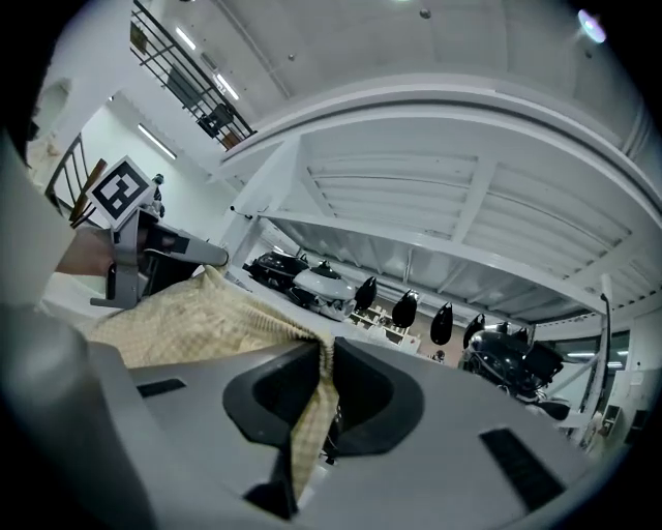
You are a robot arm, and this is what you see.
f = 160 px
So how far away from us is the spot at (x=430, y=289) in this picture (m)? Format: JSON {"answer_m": 0.92}
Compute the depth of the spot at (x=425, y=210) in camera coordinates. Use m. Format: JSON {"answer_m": 1.63}
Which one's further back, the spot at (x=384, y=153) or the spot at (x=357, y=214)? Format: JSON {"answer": "spot at (x=357, y=214)"}
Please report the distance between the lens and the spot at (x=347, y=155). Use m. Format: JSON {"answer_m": 1.47}
